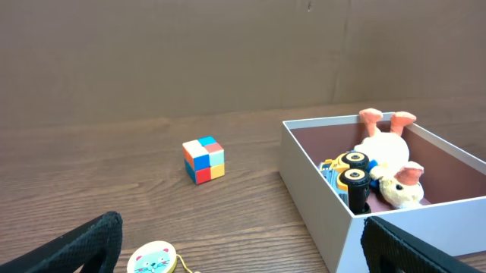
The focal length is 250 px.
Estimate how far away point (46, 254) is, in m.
0.061
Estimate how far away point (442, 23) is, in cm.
62.0
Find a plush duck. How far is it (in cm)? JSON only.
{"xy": [397, 173], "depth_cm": 32.3}
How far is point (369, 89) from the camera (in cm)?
67.2
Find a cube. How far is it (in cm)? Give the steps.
Position in the image: (203, 150)
Endpoints: (198, 139), (210, 180)
Span in the image = sqrt((210 - 198)^2 + (180 - 139)^2) = 43 px
True span: about 6.7 cm
Depth = focal length * true span / span in the image = 250 * 6.7 / 43 = 39.0 cm
